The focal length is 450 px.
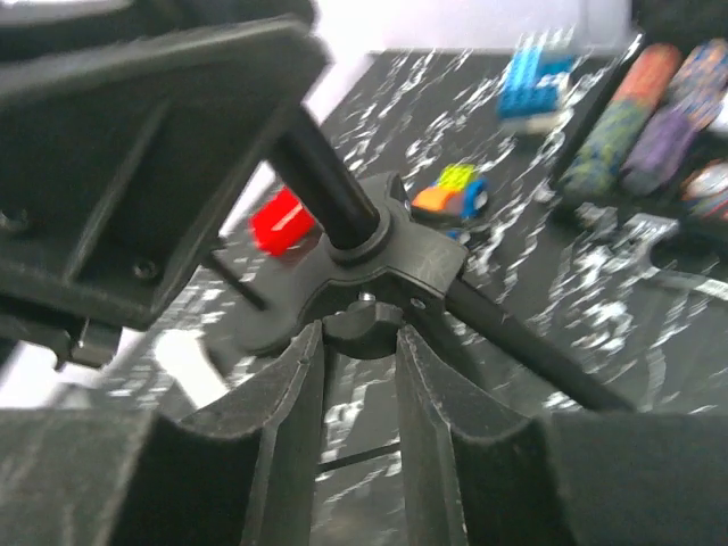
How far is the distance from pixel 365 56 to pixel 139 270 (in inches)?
31.97

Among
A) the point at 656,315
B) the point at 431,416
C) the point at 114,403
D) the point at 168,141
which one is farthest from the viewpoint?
the point at 114,403

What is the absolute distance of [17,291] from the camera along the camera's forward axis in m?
0.102

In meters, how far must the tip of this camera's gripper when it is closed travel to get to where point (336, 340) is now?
0.014

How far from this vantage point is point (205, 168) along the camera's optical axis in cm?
10.5

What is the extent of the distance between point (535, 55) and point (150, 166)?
1.774 feet

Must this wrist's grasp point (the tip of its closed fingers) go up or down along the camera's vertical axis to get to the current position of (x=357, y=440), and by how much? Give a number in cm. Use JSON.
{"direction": "down", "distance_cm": 12.8}

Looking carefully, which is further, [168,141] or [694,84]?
[694,84]

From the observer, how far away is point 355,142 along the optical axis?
0.663m

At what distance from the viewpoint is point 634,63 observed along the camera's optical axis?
1.449ft

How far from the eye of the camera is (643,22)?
0.445 m

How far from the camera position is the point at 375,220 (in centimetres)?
14.6

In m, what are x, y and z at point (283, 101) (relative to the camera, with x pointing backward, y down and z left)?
(-0.099, -0.039, 0.018)

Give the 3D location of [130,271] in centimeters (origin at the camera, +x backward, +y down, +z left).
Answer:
(-11.4, -0.2, 6.0)

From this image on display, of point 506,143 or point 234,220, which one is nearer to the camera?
point 506,143

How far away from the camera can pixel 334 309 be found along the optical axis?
15.5 centimetres

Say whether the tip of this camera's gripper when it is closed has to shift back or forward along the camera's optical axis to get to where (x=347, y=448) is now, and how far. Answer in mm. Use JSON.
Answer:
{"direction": "forward", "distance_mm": 255}

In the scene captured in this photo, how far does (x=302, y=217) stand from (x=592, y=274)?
345mm

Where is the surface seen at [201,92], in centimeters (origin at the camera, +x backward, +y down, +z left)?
(-9.3, -3.9, 3.4)

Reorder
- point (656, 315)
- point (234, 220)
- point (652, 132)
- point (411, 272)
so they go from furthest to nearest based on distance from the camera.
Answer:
point (234, 220) → point (652, 132) → point (656, 315) → point (411, 272)

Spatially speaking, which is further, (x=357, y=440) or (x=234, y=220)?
(x=234, y=220)

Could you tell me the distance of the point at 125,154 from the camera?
0.321 feet

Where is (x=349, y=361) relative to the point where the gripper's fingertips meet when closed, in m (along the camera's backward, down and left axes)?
(-0.307, 0.066, 0.014)

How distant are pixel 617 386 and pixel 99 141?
1.175 ft

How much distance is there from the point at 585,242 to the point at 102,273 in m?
0.399

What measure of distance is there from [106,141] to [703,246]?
40.1 cm

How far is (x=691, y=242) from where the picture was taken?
34.5cm
